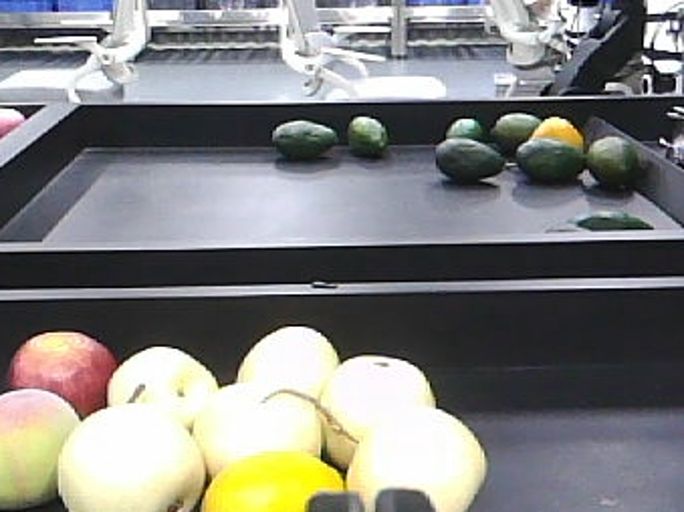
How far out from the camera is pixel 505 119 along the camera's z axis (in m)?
1.528

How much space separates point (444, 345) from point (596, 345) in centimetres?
12.7

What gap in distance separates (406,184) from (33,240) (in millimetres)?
507

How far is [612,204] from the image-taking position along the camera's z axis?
4.234 feet

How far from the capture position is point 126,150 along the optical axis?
1.594m

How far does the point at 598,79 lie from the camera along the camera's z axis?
254.6cm

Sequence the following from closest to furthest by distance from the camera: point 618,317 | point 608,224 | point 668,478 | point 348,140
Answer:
1. point 668,478
2. point 618,317
3. point 608,224
4. point 348,140

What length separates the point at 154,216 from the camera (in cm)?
125.4

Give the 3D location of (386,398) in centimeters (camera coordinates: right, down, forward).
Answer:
(2.9, 9.4, 65.3)

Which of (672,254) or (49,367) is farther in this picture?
(672,254)

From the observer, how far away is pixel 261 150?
1.604 m

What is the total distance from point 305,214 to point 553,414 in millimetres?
568

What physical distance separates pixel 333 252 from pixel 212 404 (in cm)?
29.8

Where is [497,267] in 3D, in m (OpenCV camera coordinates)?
(0.143, 0.010, 0.923)

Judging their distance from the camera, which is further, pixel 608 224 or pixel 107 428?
pixel 608 224

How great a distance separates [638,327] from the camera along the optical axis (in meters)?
0.829

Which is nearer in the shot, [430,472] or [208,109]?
[430,472]

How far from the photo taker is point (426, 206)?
4.227 feet

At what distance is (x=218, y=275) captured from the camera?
0.922 meters

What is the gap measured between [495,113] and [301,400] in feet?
3.420

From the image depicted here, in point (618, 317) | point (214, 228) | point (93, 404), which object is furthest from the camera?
point (214, 228)

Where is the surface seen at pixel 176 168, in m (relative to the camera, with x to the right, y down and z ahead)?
(-0.246, -0.129, 1.495)

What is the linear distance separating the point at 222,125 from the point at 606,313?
922 millimetres
